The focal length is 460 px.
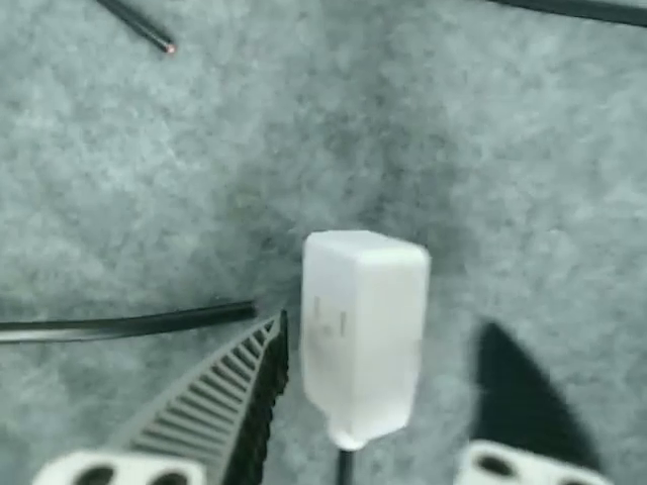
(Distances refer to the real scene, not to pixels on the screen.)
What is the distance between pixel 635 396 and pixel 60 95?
0.215 m

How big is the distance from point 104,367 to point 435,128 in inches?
4.52

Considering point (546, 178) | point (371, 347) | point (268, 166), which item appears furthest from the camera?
point (546, 178)

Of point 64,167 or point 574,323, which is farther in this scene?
point 574,323

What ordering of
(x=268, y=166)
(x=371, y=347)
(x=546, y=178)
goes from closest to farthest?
(x=371, y=347), (x=268, y=166), (x=546, y=178)

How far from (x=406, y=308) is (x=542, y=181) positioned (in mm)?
78

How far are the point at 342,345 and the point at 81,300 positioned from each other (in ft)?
0.221

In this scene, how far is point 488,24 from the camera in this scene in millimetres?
140

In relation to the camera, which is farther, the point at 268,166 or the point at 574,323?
the point at 574,323

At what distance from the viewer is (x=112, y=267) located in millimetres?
118

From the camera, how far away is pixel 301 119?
127 millimetres

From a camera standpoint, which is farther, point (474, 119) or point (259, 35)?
point (474, 119)

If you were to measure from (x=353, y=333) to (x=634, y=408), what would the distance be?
14.1 centimetres

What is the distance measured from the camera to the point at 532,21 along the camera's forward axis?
0.144 m

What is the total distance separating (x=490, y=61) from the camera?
0.463 feet

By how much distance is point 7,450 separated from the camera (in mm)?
116

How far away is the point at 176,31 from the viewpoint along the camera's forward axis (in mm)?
116

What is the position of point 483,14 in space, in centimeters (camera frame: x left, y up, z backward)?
(-4.9, 6.9, -13.9)

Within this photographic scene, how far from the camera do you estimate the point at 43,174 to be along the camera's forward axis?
0.364 ft

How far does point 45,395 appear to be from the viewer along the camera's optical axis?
11.7 centimetres

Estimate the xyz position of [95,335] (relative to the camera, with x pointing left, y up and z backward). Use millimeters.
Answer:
(56, -23, -114)

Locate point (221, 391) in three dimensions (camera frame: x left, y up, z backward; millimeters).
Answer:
(20, -30, -92)

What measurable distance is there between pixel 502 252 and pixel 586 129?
0.050 m
